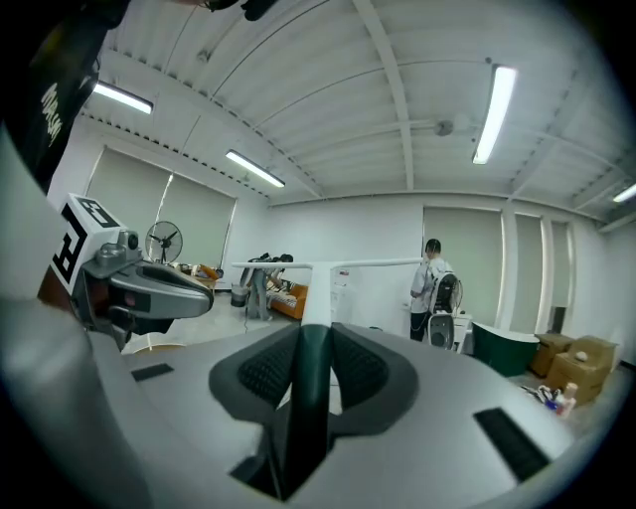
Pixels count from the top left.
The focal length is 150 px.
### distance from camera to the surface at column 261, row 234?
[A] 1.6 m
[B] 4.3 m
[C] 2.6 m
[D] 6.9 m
[B]

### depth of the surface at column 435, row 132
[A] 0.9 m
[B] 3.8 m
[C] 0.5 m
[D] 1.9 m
[A]

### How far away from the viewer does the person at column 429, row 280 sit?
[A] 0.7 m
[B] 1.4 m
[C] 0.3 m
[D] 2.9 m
[B]

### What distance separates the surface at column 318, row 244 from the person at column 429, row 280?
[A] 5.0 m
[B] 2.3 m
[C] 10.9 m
[B]

